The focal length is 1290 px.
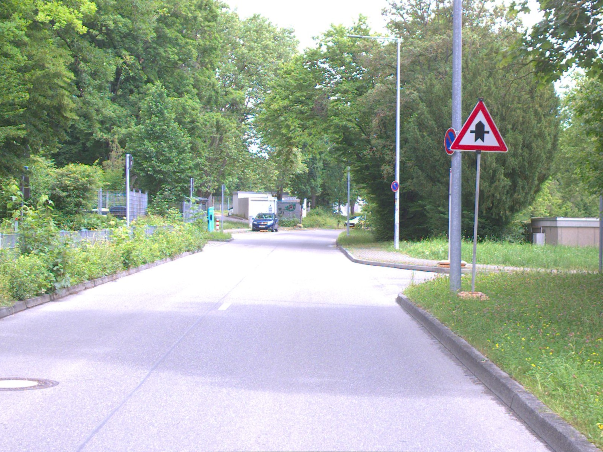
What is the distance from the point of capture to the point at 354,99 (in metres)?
60.6

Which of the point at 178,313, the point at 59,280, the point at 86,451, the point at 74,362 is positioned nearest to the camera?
the point at 86,451

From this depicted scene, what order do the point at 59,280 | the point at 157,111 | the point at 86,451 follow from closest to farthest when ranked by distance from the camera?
the point at 86,451, the point at 59,280, the point at 157,111

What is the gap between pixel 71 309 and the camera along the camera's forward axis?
18.6m

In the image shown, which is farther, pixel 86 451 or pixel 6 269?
pixel 6 269

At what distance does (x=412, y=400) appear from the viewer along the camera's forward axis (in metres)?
10.4

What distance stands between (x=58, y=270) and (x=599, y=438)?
13.4m

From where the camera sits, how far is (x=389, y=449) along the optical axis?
8.22 metres

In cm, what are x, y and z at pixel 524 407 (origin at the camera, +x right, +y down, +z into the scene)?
(168, 136, 972)

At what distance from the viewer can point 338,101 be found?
61282 mm

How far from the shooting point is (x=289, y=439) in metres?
8.48

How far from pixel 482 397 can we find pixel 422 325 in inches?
264

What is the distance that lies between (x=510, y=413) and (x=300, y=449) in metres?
2.28

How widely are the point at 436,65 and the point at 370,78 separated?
20.9 feet

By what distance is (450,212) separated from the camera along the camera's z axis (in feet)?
177

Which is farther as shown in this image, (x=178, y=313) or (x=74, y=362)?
(x=178, y=313)

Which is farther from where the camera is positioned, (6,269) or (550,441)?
(6,269)

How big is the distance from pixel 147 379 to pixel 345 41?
167 feet

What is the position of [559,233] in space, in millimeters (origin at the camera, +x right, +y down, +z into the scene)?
(9991, 300, 50050)

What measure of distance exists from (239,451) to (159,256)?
24.4m

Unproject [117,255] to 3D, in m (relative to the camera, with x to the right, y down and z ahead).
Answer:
(-3.70, 0.59, 25.99)

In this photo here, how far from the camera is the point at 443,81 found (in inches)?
2113

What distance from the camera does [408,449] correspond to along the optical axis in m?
8.28
